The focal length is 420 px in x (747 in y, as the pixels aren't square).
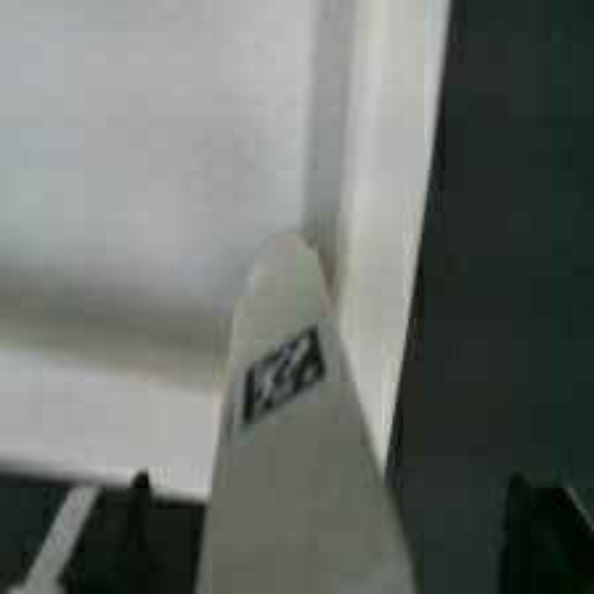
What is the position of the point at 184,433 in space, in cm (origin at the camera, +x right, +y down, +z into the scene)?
(-5.2, 3.6, 18.7)

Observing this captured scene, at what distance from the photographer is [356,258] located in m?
0.162

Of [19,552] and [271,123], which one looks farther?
[19,552]

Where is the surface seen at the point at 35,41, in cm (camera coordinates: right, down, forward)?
(-10.1, -5.4, 15.9)

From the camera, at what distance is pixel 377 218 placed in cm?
16.0

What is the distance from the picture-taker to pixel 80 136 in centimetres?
16.7

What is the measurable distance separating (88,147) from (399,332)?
0.131m

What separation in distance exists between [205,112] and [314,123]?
1.77 inches

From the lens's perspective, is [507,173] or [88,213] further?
[507,173]

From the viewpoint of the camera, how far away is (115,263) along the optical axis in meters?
0.177

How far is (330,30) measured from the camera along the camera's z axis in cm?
17.1

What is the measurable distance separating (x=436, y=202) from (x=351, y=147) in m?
0.044

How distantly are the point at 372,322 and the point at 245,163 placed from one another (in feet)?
0.213

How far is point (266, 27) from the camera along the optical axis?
0.552 feet

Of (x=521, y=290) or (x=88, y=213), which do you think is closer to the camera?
(x=88, y=213)

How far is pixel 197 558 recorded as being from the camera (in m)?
0.210

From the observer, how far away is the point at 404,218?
0.161m

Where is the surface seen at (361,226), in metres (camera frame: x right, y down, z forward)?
(0.023, -0.014, 0.160)

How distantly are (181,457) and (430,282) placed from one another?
0.124 meters

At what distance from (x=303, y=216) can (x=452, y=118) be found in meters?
0.070

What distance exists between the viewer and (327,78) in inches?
6.86
